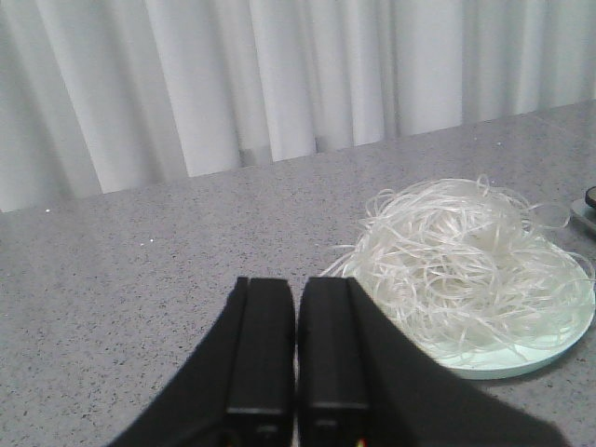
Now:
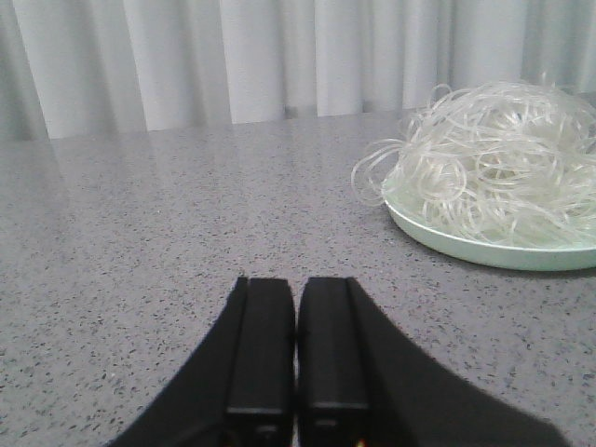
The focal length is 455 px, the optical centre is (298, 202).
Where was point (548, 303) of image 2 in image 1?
hidden
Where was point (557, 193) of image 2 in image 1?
[497, 303]
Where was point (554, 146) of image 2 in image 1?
[491, 258]
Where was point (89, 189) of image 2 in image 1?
[54, 288]
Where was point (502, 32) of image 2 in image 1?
[441, 66]
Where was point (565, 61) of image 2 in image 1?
[502, 86]
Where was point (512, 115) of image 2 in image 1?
[452, 223]
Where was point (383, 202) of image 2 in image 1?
hidden
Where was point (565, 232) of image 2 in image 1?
[507, 333]
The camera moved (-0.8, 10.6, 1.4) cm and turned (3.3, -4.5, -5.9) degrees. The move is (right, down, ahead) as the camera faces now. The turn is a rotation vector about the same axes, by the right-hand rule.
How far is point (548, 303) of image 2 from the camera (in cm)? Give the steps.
Match in image 1: hidden, so can't triangulate
Estimated depth: about 24.4 cm
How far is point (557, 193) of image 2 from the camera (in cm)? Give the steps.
Match in image 1: (497, 303)
Lens distortion: small
With the camera's turn undone = (497, 303) rotated by (-3.3, 4.5, 5.9) degrees = (531, 358)
Shift in y = 358 - 193 = 165 px
Pixels from centre = 358 - 202 = 156 px
Depth = (focal length * move down - pixels from centre * move ahead) / shift = (455 * 10.6 - 156 * 1.4) / 165 = (4823 - 218.4) / 165 = 4604.6 / 165 = 27.9 cm
